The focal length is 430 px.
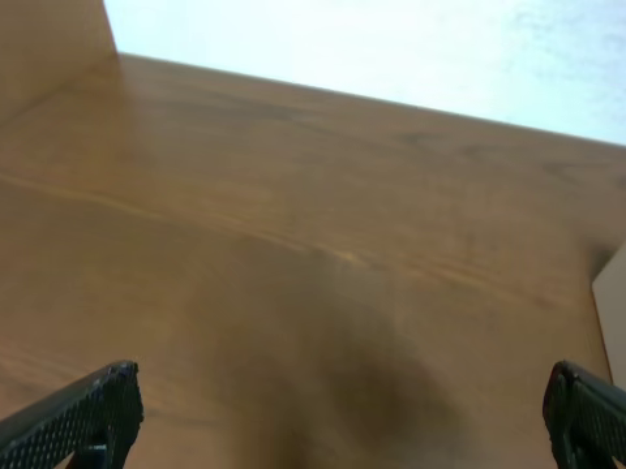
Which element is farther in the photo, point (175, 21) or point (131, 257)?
point (175, 21)

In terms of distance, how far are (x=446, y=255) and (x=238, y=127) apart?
1.103 ft

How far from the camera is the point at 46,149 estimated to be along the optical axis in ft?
1.77

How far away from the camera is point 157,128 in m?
0.58

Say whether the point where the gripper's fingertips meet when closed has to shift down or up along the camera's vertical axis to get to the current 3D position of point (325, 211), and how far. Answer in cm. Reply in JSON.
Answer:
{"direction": "up", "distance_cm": 5.9}

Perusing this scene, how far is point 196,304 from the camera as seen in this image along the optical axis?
382 mm

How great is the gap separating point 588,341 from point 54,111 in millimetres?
705

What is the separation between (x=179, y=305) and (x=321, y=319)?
0.413ft

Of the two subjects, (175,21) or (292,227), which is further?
(175,21)

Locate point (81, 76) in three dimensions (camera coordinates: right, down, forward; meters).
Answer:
(-0.363, -0.249, 0.683)

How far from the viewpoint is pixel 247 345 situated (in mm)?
353

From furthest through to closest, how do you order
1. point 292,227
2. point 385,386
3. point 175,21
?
point 175,21, point 292,227, point 385,386

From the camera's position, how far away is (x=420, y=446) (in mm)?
300

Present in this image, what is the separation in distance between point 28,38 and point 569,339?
29.31 inches

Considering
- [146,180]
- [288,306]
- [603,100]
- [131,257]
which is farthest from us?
[603,100]

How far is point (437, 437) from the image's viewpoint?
30.4cm

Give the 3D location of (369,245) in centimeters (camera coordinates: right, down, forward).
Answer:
(5.9, 1.2, 44.0)

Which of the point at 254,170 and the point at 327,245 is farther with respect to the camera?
the point at 254,170

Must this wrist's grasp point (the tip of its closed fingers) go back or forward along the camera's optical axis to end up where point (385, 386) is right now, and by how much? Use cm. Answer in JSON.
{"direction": "forward", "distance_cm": 23.6}

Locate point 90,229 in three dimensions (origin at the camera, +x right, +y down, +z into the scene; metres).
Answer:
(-0.226, -0.005, 0.443)

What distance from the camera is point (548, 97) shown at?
578 mm

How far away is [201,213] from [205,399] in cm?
21.0

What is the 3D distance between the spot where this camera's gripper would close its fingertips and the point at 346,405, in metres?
0.24

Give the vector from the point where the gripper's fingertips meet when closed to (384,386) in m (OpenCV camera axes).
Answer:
(0.052, 0.086, 0.236)

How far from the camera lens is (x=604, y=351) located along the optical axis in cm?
35.7

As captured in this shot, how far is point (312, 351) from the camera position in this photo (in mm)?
352
